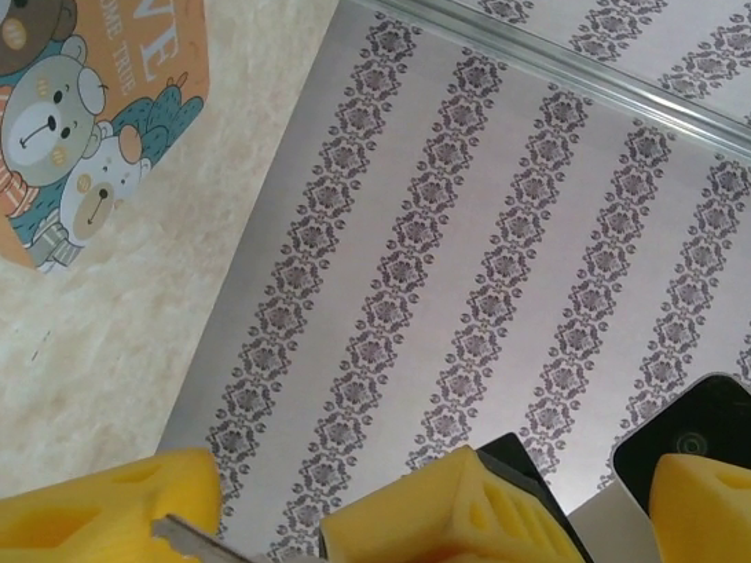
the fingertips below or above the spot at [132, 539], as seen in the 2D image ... Above.
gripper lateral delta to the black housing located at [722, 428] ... 0.07m to the right.
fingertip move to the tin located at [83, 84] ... 0.12m to the left / 0.05m up / 0.13m forward.
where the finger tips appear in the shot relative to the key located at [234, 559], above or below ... Above.
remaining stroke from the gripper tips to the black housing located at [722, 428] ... 0.04m.
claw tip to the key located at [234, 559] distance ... 0.04m.
